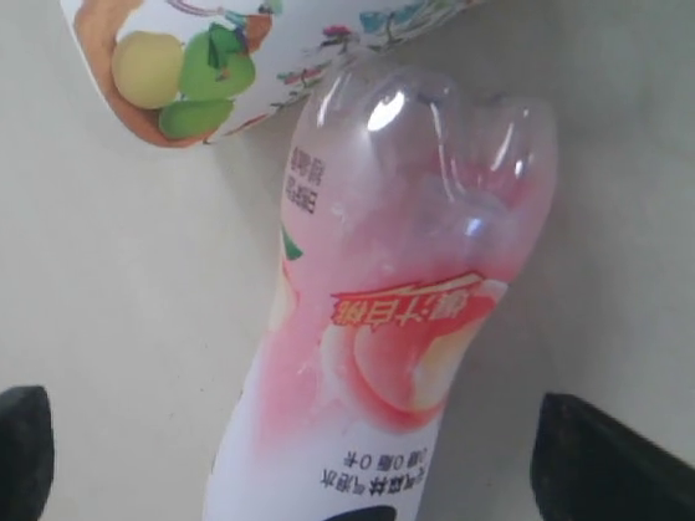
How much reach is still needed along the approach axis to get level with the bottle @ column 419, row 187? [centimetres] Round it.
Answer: roughly 3 cm
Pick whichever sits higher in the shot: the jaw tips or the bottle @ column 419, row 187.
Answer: the bottle @ column 419, row 187
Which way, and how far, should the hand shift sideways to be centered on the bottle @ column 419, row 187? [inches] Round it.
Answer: 1 in to the right
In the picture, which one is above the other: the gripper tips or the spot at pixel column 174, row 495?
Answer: the gripper tips
